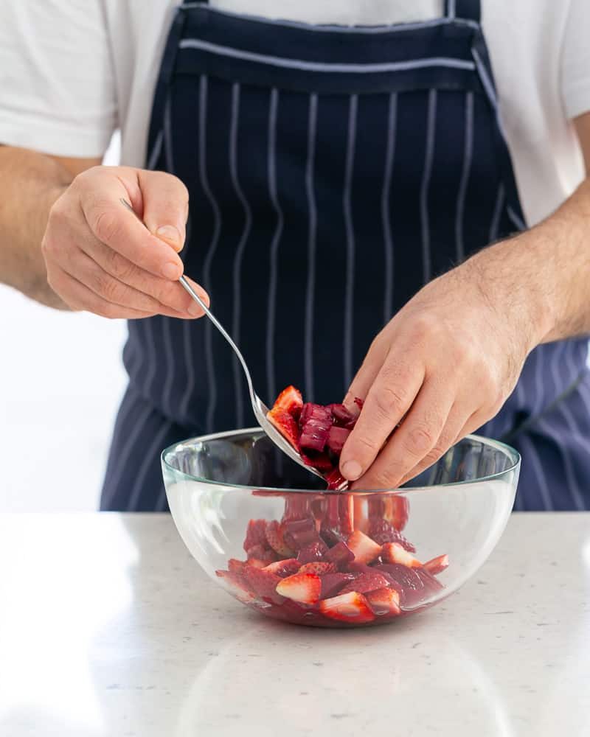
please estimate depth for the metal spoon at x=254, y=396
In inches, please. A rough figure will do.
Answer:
The metal spoon at x=254, y=396 sits about 37 inches away.
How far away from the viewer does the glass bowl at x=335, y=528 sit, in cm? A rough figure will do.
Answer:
Close to 86 centimetres.
